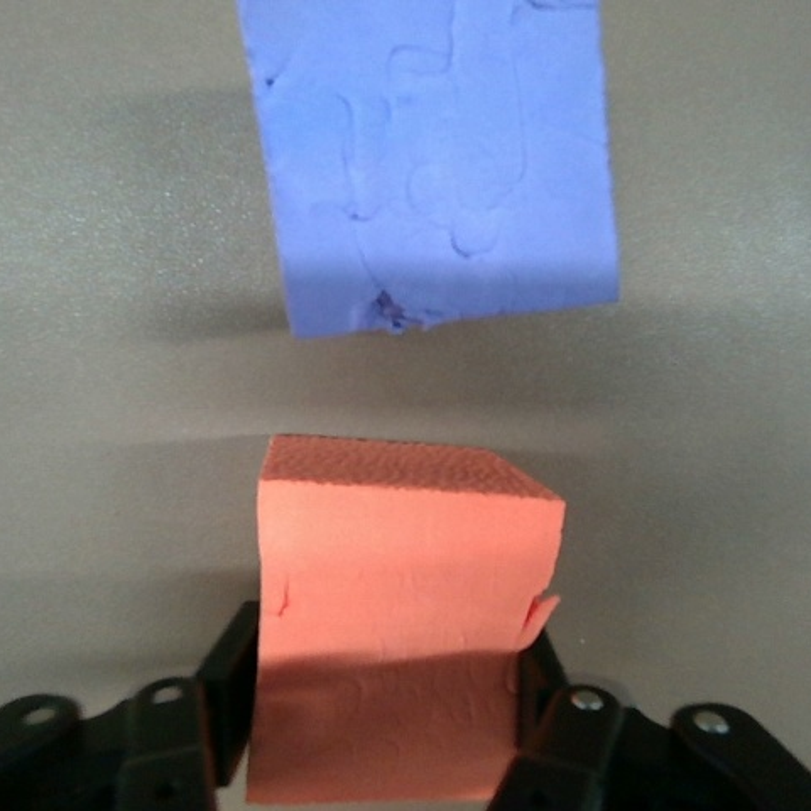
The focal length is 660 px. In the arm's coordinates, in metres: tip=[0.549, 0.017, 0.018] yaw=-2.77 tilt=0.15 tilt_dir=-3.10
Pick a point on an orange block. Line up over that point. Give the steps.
Orange block: pixel (409, 553)
Where the gripper would land: (390, 660)
Gap right in the picture ≈ 0.002 m
Gap up in the picture ≈ 0.040 m
Picture right, in the arm's axes = (cos(yaw), sin(yaw)) = (cos(-2.77), sin(-2.77)) = (-0.932, -0.363)
Picture up, in the arm's axes = (-sin(yaw), cos(yaw)) = (0.363, -0.932)
Move = gap right * picture right + gap up * picture up = 0.002 * (-0.932, -0.363) + 0.040 * (0.363, -0.932) = (0.013, -0.038) m
Target = tip + move = (0.549, 0.017) + (0.013, -0.038) = (0.562, -0.021) m
Length of the move = sqrt(0.013^2 + (-0.038)^2) = 0.040 m
Lined up to begin with (within 0.02 m)? 0.040 >= 0.02, so no
